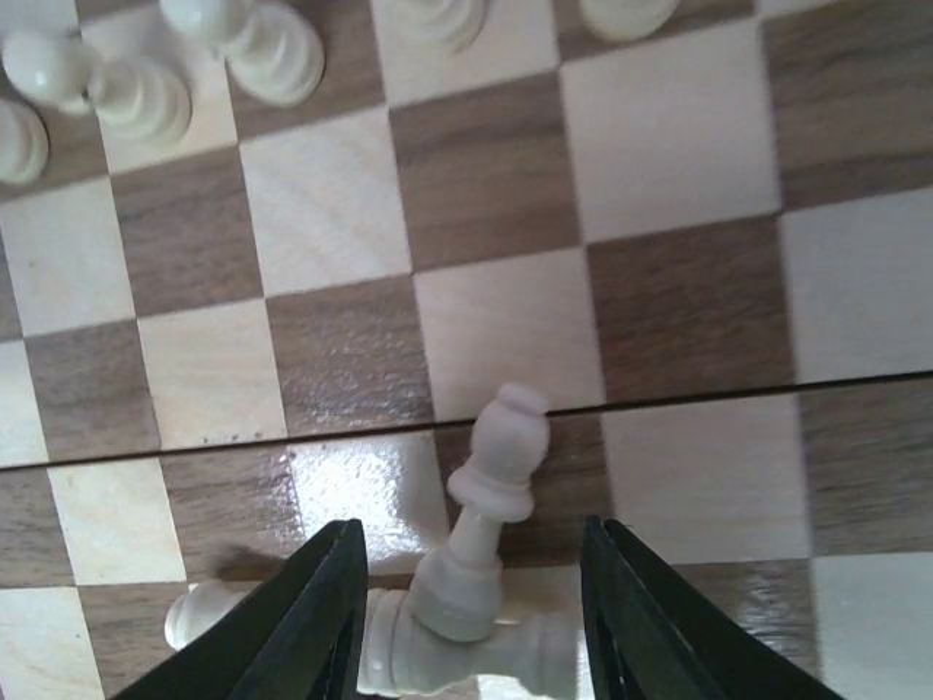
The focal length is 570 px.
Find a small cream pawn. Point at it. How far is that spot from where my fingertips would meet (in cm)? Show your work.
Where the fingertips would meet: pixel (473, 555), depth ~ 9.5 cm
Small cream pawn: pixel (24, 153), depth ~ 11.5 cm
Forward = object depth - fingertip depth = 11.5 - 9.5 = 2.0 cm
Right of the fingertips ~ -9.1 cm
Down from the fingertips ~ -7.4 cm
Straight-line distance = sqrt(forward**2 + right**2 + down**2) = sqrt(2.0**2 + (-9.1)**2 + (-7.4)**2) = 11.9 cm
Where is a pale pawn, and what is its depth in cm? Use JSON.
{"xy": [270, 47], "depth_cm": 9.2}
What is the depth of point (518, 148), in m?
0.097
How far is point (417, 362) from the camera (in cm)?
10.5
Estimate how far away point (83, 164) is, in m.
0.116
